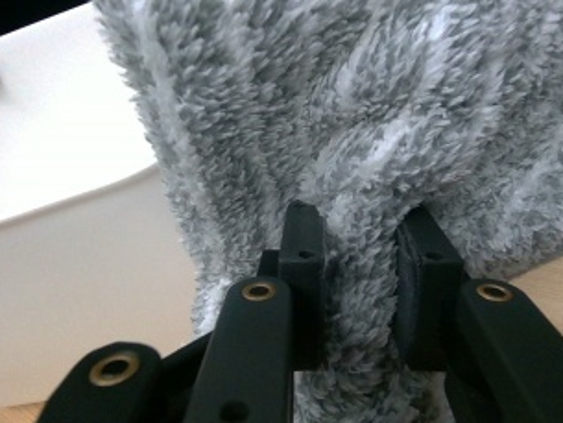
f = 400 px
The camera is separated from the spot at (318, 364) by 3.1 in.
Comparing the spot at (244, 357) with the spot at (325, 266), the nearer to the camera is the spot at (244, 357).
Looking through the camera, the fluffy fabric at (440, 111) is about 2.9 in away.
